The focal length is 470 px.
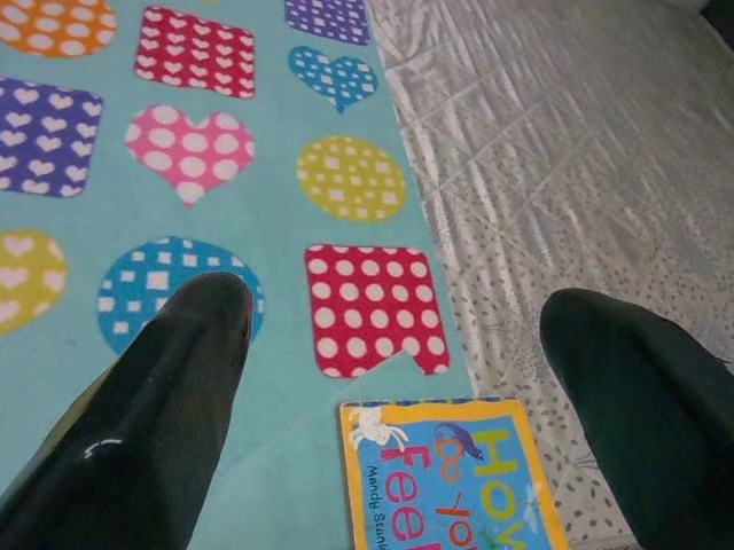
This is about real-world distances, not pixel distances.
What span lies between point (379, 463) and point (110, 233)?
0.988ft

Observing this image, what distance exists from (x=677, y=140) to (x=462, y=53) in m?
0.49

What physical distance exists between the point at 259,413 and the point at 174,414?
31.9cm

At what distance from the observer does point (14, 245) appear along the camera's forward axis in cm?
37.1

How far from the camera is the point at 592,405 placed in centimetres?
8.6

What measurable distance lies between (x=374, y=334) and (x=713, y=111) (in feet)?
3.66

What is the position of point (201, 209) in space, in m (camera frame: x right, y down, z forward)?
(-0.166, -0.063, 0.451)

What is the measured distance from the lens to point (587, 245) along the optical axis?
24.90 inches

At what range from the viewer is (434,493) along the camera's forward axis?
1.215ft

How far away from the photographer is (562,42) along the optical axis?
0.98m

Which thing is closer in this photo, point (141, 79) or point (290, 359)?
point (290, 359)

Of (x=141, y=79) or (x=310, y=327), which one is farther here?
(x=141, y=79)

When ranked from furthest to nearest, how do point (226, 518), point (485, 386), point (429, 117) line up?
1. point (429, 117)
2. point (485, 386)
3. point (226, 518)

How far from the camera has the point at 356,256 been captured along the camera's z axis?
484 mm

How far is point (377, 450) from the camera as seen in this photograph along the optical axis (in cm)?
37.3

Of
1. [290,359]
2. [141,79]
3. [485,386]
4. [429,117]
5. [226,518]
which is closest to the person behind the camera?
[226,518]

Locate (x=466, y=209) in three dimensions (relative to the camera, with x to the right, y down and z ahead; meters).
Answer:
(0.118, -0.081, 0.584)

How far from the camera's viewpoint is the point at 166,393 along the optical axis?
6.2 cm

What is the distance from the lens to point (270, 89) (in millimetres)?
575

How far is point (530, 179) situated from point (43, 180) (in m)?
0.58

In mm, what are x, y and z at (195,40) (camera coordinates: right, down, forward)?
(-218, -288, 573)

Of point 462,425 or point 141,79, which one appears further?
point 141,79

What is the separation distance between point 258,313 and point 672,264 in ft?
2.00
